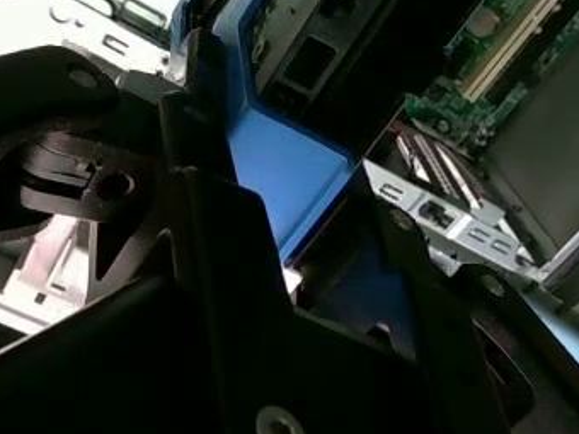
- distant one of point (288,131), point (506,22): Point (506,22).
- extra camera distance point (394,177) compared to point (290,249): 19.4cm.
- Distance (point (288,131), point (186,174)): 3.4cm.
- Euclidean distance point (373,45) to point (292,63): 1.6cm.
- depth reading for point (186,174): 9.5cm.
